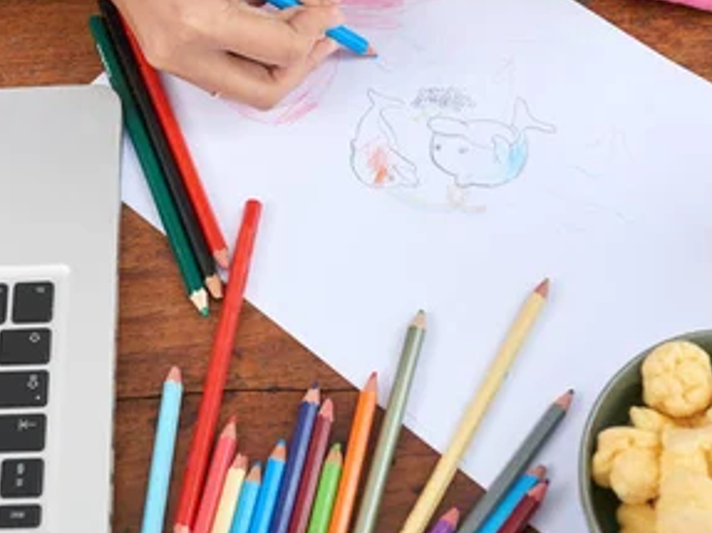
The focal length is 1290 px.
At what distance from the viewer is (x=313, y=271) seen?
62 cm

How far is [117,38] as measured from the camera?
670mm

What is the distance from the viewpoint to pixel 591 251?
0.62 metres

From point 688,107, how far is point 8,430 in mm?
369

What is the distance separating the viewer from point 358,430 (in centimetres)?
57

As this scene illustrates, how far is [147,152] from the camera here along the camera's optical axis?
2.10ft

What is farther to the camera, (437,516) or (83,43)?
(83,43)

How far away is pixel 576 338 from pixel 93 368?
0.22m

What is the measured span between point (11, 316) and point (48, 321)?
2 cm

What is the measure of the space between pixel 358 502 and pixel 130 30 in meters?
0.28

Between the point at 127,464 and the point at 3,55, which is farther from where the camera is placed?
the point at 3,55

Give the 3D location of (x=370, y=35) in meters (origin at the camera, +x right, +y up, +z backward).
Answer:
(0.01, 0.12, -0.68)

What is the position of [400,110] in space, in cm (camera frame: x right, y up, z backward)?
(2, 8, -66)

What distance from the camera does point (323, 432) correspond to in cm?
57

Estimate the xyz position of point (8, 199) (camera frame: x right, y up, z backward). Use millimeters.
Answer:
(-171, 33, -624)

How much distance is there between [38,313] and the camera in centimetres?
59

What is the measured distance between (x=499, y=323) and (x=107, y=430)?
19cm

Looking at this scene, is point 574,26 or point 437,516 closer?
point 437,516

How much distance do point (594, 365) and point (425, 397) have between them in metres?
0.08

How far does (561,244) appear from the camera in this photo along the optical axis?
2.05ft

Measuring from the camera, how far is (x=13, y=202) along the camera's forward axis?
0.62 metres
